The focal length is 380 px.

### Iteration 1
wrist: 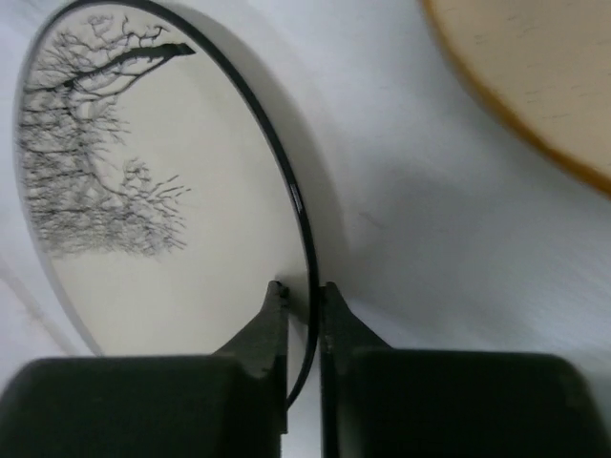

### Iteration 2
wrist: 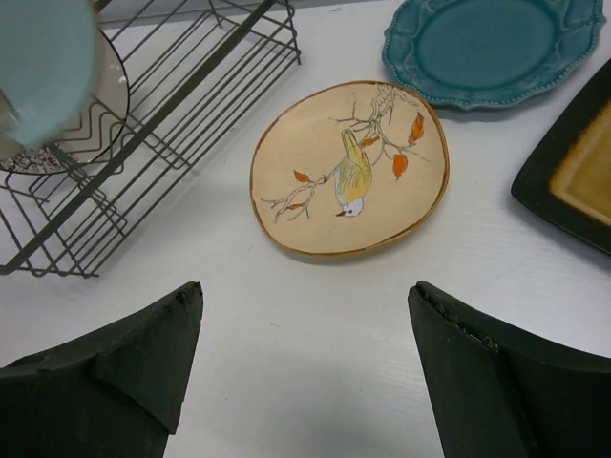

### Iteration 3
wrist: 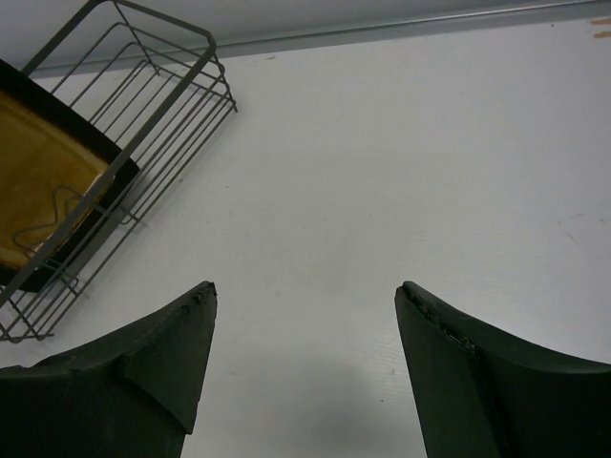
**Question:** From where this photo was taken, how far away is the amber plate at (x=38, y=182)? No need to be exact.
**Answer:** 397 millimetres.

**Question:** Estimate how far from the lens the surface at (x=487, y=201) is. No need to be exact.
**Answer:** 359 millimetres.

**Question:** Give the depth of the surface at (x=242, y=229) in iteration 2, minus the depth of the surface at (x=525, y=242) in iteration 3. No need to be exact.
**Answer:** 61 millimetres.

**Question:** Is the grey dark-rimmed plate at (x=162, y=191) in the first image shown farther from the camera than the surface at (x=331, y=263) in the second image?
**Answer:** No.

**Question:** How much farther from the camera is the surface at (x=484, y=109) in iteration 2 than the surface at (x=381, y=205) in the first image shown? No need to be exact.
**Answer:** 230 millimetres.

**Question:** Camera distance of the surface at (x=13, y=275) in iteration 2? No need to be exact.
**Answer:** 486 millimetres.

